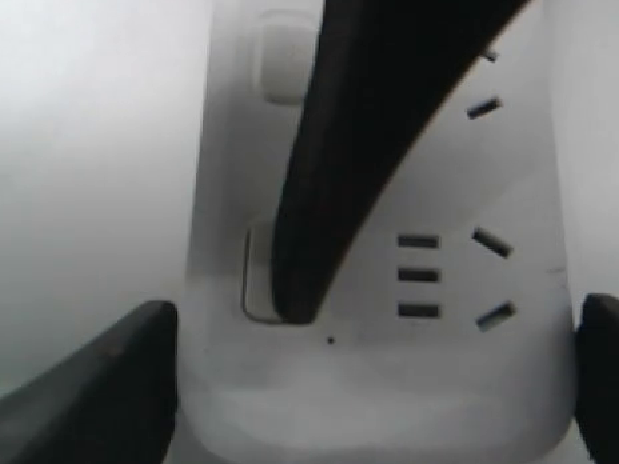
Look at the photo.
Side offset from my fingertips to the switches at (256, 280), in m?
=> 0.021 m to the left
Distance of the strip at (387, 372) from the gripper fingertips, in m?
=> 0.008 m
